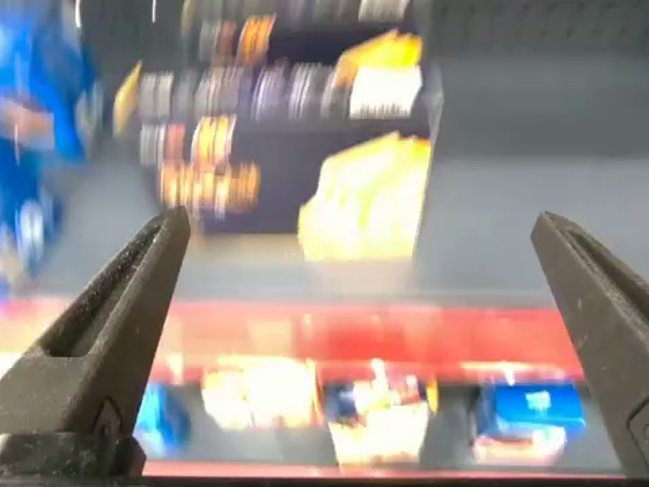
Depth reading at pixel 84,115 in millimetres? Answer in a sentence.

The range from the camera to pixel 84,115 is 359 mm.

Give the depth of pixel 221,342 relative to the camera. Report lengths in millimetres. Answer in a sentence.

From the viewpoint of this photo, pixel 221,342 is 276 mm away.

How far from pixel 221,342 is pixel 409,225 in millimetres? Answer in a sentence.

A straight line from pixel 409,225 to pixel 221,342 would be 137 mm long.

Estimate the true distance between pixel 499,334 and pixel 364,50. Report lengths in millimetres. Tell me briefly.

Straight-line distance, pixel 499,334 to pixel 364,50: 203 mm.

